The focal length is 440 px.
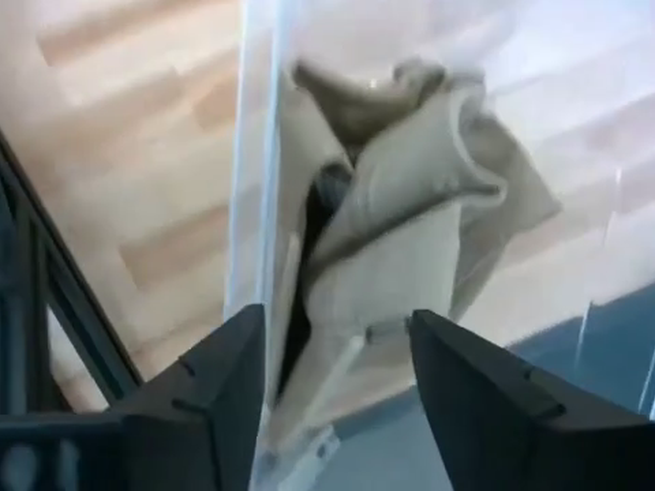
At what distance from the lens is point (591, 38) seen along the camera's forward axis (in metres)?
0.30

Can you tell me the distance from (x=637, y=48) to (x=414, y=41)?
0.16 meters

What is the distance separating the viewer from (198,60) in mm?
268

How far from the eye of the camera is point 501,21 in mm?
291

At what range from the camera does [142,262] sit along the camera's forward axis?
29.1 cm

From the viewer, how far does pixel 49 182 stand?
10.64 inches

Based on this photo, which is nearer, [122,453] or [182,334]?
[122,453]

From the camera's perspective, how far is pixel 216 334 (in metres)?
0.09

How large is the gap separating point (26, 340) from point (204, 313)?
4.50 inches

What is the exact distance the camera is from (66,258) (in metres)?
0.28

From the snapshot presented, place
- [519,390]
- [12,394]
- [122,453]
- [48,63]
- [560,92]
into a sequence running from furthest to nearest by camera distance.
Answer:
[560,92] → [48,63] → [12,394] → [519,390] → [122,453]

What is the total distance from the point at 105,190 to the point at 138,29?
3.96 inches

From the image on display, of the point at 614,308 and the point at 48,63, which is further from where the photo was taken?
the point at 614,308

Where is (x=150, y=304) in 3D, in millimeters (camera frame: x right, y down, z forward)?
(-123, 41, 299)

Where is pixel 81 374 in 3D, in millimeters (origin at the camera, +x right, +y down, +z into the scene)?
(-171, 90, 295)

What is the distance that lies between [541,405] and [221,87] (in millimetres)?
261

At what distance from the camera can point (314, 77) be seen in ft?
0.91

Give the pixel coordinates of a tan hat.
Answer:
[411,205]
